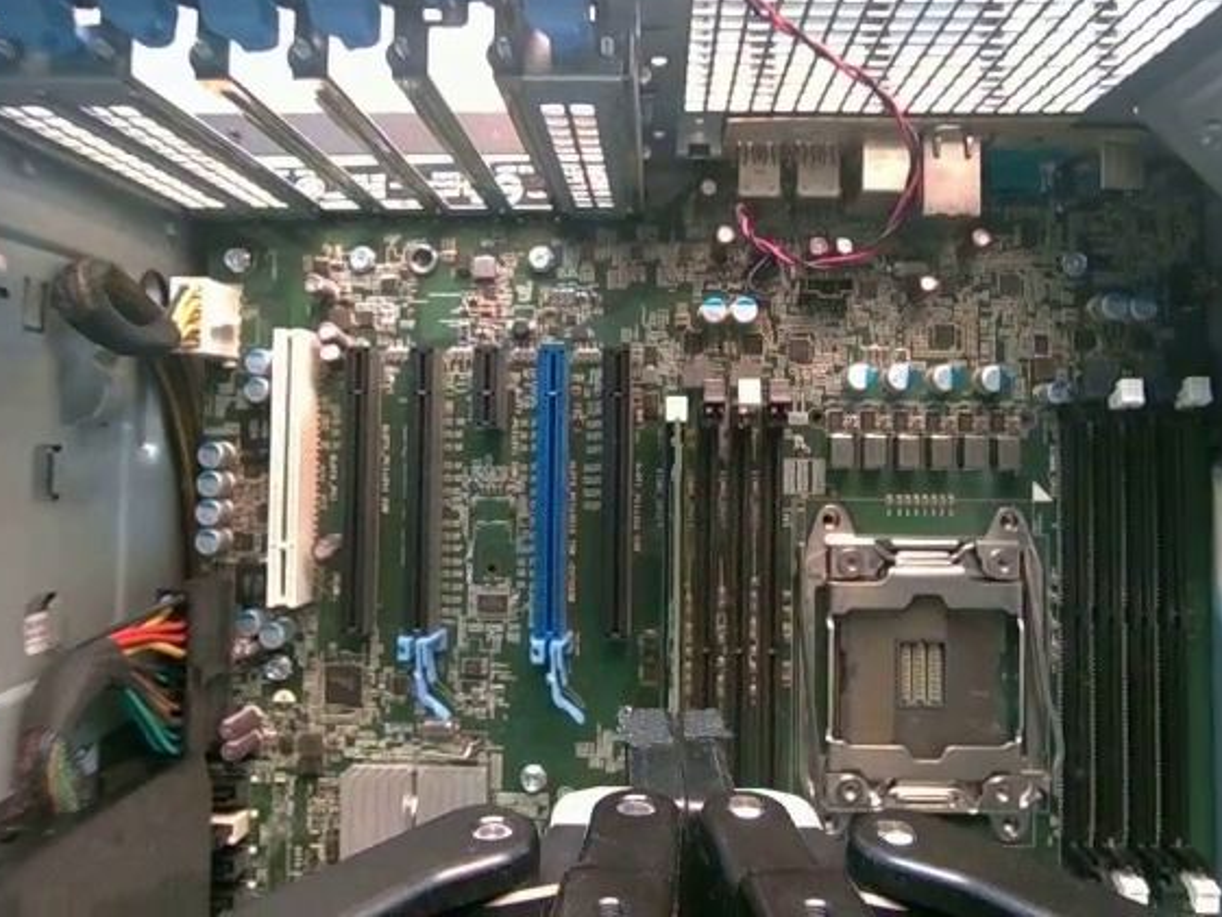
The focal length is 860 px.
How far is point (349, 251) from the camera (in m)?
0.281
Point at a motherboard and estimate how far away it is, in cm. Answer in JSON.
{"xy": [602, 471], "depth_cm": 26.9}
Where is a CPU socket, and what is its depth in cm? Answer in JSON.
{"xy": [926, 628], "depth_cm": 26.7}
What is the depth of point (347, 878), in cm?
7.6
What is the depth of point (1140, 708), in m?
0.263
